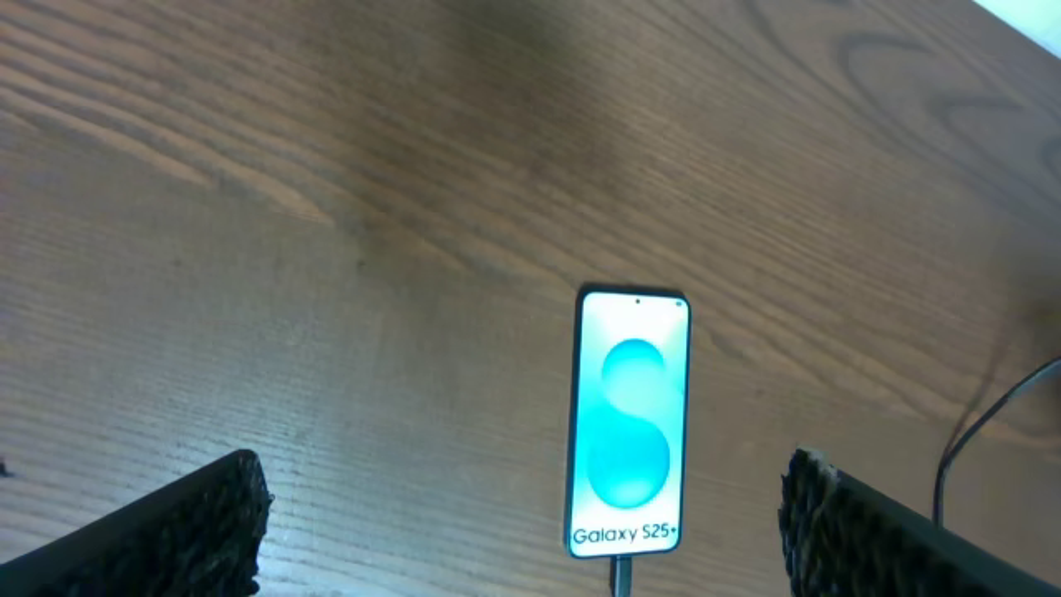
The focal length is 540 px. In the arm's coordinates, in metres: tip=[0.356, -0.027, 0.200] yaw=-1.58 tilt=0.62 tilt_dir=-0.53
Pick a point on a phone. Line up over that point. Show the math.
Phone: at (632, 320)
Going straight down, the gripper lands at: (404, 388)
Error right in the picture ≈ 0.131 m
Error up in the picture ≈ 0.038 m
Picture right, in the arm's axes = (cos(yaw), sin(yaw)) = (cos(-1.58), sin(-1.58)) = (-0.009, -1.000)
Picture up, in the arm's axes = (-sin(yaw), cos(yaw)) = (1.000, -0.009)
Move = error right × picture right + error up × picture up = 0.131 × (-0.009, -1.000) + 0.038 × (1.000, -0.009) = (0.037, -0.131) m
Goal = tip + move = (0.356, -0.027) + (0.037, -0.131) = (0.393, -0.158) m
Distance to move = √(0.037² + (-0.131)²) = 0.136 m
Lined up to begin with (within 0.02 m)? 0.136 ≥ 0.02, so no
